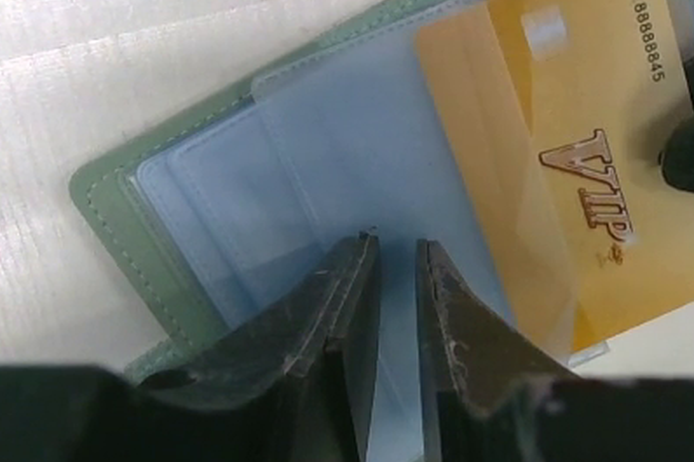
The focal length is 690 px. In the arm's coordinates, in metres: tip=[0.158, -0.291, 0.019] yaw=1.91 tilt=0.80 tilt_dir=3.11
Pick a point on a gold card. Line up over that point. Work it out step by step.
Gold card: pixel (555, 79)
Spot straight below the gripper: (388, 242)
Offset right in the image: about 0.033 m
Offset up in the image: about 0.036 m
Image right, in the arm's axes = (cos(yaw), sin(yaw)) = (cos(1.91), sin(1.91)) = (-0.333, 0.943)
Image up, in the arm's axes = (-sin(yaw), cos(yaw)) = (-0.943, -0.333)
Move = offset right * image right + offset up * image up = 0.033 * (-0.333, 0.943) + 0.036 * (-0.943, -0.333) = (-0.045, 0.019) m
Target = tip + move = (0.158, -0.291) + (-0.045, 0.019) = (0.113, -0.272) m
Length of the move = sqrt((-0.045)^2 + 0.019^2) = 0.049 m
Lined up already (within 0.02 m)? 0.049 >= 0.02, so no
